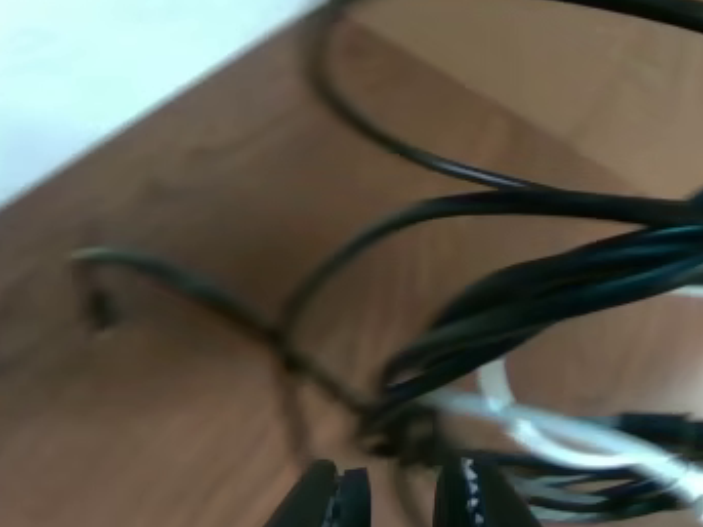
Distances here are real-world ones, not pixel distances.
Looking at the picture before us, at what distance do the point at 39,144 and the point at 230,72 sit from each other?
27.8 cm

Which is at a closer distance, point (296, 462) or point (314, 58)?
point (296, 462)

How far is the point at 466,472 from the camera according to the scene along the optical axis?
0.09 meters

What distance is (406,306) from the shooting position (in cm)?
66.1

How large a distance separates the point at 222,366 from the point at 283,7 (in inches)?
20.76

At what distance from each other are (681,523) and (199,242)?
51.8 cm

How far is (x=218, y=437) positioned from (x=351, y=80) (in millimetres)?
523

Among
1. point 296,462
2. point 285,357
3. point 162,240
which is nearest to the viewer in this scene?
point 296,462

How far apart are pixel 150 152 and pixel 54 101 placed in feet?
0.40

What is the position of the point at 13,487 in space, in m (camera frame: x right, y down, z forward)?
(-0.229, 0.152, 0.469)

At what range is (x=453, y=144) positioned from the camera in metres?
0.85

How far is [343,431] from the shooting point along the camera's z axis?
559 mm

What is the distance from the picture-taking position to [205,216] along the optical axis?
26.17 inches

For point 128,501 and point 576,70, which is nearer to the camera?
point 128,501

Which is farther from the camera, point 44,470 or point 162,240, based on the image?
point 162,240

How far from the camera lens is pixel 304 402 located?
56.6 centimetres

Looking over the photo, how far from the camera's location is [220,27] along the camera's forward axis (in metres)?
0.77

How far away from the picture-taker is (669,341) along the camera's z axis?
2.422 feet

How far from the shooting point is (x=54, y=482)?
47.6 cm

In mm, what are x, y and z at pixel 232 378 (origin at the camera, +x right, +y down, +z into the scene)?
(-97, 95, 563)

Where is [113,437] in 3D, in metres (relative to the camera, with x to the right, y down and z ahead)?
(-0.175, 0.129, 0.507)

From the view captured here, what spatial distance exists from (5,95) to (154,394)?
260 millimetres

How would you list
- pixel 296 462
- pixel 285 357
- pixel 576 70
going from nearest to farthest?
pixel 296 462, pixel 285 357, pixel 576 70
